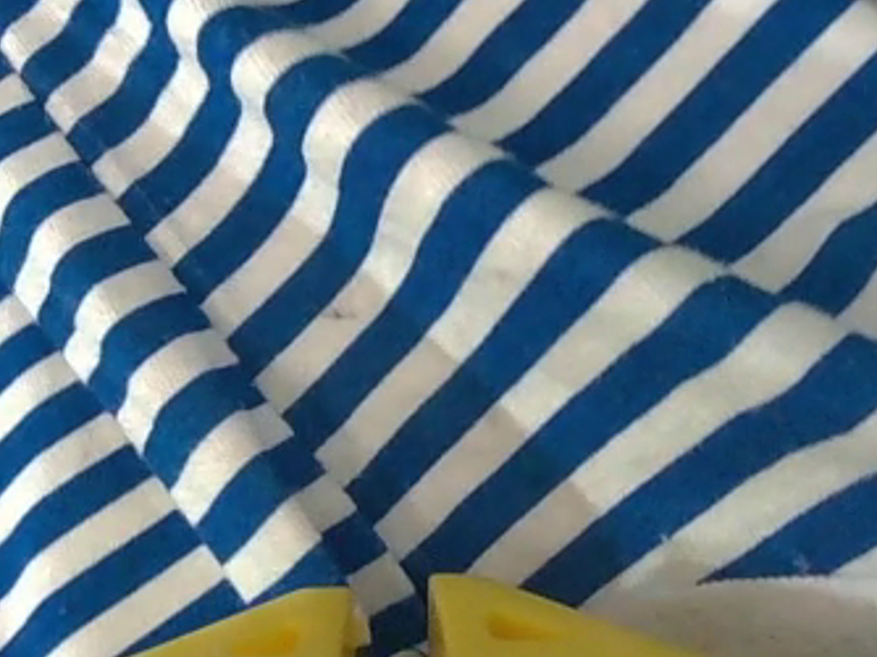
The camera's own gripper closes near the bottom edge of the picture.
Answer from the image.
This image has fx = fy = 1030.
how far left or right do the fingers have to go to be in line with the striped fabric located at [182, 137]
0.024m left

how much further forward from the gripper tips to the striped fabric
~0.044m

